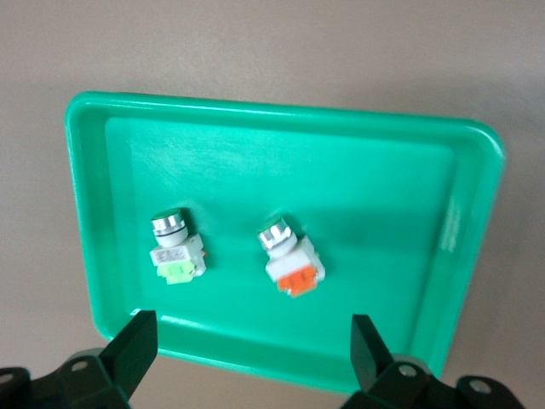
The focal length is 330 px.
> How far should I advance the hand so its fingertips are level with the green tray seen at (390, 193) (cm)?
Around 10.6 cm
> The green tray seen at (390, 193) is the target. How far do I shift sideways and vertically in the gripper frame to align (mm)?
Right: 102 mm, then up: 65 mm
